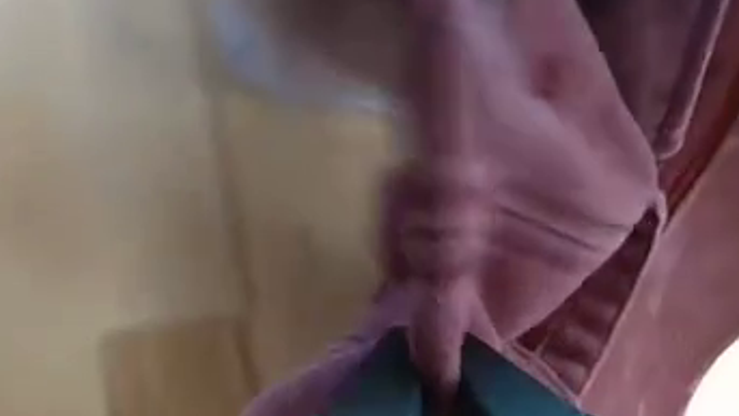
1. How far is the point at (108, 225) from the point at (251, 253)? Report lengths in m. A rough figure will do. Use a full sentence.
Taking depth into account, the point at (108, 225) and the point at (251, 253) are 0.04 m apart.
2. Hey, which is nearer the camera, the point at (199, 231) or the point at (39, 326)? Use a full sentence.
Looking at the point at (199, 231) and the point at (39, 326), the camera sits closer to the point at (39, 326).
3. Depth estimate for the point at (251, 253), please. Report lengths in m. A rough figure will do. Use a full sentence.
Looking through the camera, the point at (251, 253) is about 0.20 m away.
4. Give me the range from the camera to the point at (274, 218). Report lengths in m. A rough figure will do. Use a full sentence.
From the look of it, the point at (274, 218) is 0.20 m from the camera.
